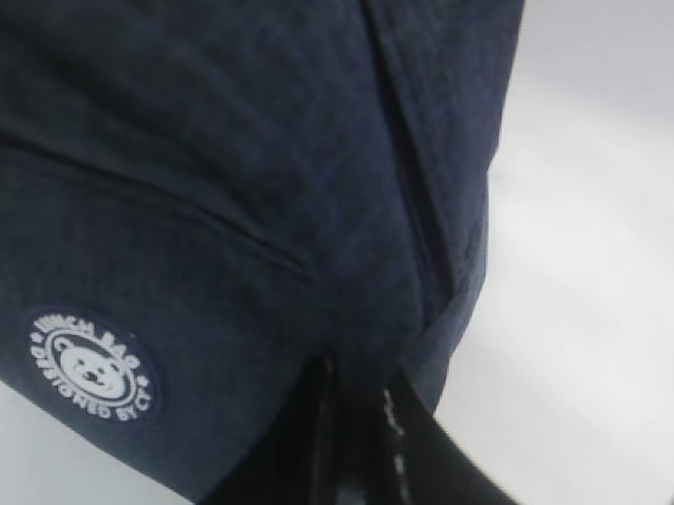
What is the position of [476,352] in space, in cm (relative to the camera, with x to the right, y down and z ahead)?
(5.2, 3.7, 22.3)

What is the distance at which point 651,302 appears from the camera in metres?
0.23

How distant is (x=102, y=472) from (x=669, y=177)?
25.1 centimetres

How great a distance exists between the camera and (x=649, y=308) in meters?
0.23

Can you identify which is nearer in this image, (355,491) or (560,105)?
(355,491)

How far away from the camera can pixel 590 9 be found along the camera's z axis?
0.984 ft

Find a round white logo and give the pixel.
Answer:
[89, 368]

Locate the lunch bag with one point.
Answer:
[194,155]

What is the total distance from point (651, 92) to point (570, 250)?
0.316ft

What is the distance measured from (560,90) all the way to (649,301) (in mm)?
105

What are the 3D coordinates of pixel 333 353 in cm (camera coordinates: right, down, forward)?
(-0.1, 1.9, 11.3)

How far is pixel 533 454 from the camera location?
20.8 cm

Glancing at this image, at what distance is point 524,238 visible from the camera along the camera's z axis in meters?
0.24

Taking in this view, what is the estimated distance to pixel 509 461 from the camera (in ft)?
0.68

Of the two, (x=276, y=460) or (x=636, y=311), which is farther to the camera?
(x=636, y=311)

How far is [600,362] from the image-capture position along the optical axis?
222 millimetres

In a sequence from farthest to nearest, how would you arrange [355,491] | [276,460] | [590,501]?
[590,501]
[355,491]
[276,460]

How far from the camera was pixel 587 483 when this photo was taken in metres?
0.20

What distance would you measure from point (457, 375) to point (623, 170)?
120mm
